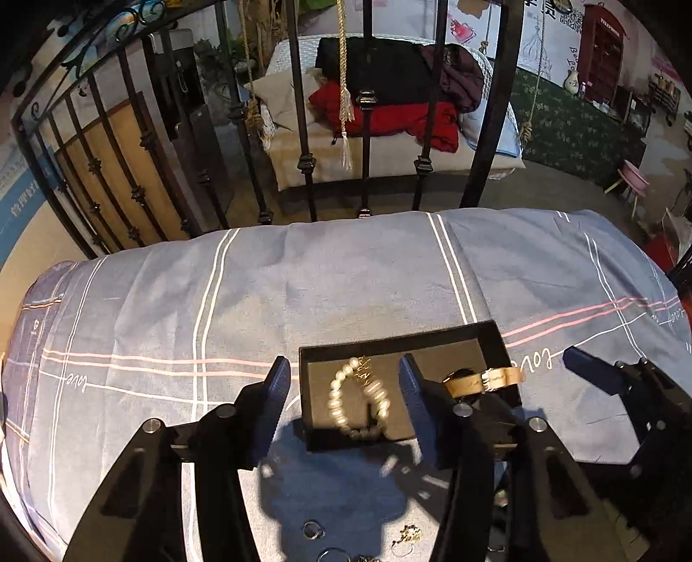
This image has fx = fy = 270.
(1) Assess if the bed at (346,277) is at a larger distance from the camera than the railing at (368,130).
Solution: No
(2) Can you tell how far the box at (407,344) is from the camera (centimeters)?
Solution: 24.9cm
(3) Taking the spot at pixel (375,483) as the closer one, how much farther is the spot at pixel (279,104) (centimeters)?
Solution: 69.3cm
